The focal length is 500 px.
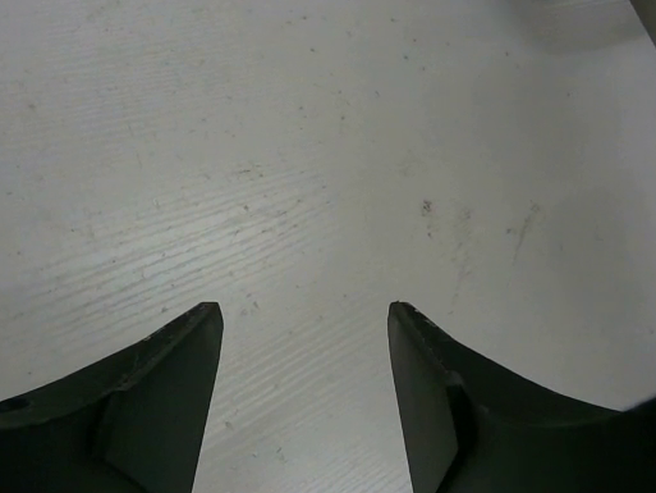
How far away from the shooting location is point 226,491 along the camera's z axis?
0.708 feet

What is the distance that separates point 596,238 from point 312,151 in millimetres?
240

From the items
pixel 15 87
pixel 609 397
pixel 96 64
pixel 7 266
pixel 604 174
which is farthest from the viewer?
pixel 604 174

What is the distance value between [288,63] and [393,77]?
76 mm

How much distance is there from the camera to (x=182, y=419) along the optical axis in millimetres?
111

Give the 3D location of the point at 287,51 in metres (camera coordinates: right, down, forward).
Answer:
(-0.024, -0.116, 0.298)

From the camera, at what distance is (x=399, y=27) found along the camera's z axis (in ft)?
1.146

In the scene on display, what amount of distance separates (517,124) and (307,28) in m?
0.174

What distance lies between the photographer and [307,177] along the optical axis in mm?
281

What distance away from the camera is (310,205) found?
276 mm

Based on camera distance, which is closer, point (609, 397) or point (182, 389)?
point (182, 389)

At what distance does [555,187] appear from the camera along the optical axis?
0.378m

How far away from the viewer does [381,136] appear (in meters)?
0.314

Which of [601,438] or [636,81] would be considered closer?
[601,438]

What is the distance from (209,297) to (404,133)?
168 mm

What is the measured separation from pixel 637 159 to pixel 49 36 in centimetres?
45.5

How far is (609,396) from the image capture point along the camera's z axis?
34.2cm

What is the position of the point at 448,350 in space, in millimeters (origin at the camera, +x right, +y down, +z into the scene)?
(25, 21, 102)

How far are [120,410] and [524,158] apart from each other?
35.5cm

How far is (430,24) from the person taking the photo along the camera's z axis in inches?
14.39

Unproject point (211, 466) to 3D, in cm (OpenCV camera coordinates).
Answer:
(-5.1, 9.7, 21.6)

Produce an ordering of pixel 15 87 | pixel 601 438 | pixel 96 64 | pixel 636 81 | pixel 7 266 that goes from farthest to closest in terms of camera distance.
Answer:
pixel 636 81 > pixel 96 64 > pixel 15 87 > pixel 7 266 > pixel 601 438

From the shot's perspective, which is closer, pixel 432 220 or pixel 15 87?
pixel 15 87
